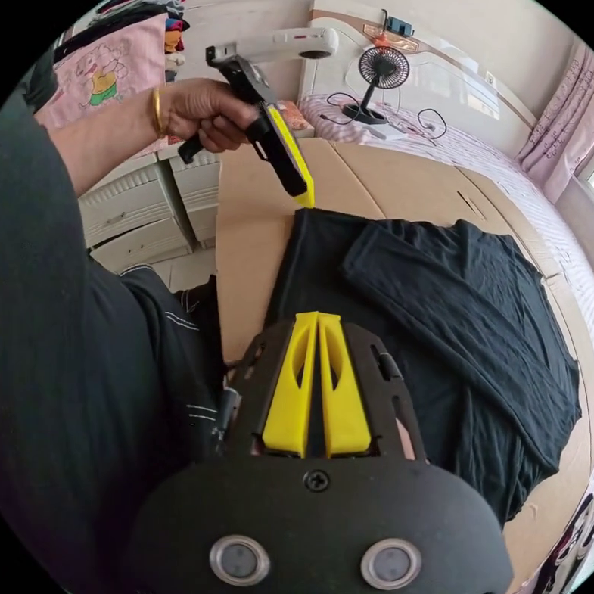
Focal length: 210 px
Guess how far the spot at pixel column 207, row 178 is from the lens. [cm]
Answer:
It's roughly 88.4 centimeters from the lens.
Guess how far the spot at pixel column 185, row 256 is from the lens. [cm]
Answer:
It's roughly 127.8 centimeters from the lens.
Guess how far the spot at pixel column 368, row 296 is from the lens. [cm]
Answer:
It's roughly 26.6 centimeters from the lens.
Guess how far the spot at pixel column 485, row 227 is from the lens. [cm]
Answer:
It's roughly 44.3 centimeters from the lens.
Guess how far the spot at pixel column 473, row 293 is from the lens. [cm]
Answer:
It's roughly 28.1 centimeters from the lens.
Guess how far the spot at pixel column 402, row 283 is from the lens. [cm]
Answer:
It's roughly 28.1 centimeters from the lens.
